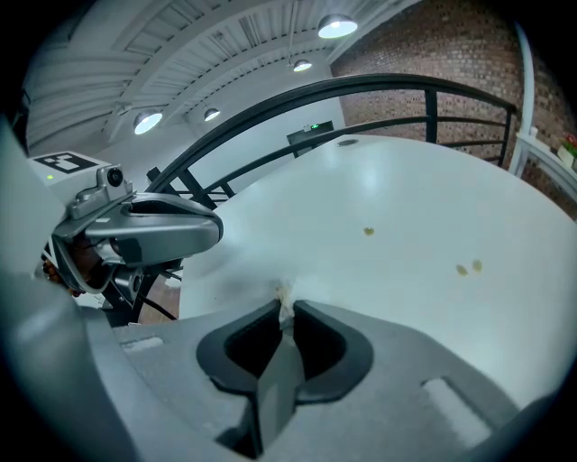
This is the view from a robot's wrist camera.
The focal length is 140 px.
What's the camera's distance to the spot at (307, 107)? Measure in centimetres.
384.0
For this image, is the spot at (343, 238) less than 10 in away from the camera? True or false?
True
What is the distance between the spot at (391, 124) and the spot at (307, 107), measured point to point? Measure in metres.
5.179
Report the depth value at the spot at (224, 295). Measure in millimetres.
143
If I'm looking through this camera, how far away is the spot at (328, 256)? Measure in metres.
0.130
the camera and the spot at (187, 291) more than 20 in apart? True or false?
False
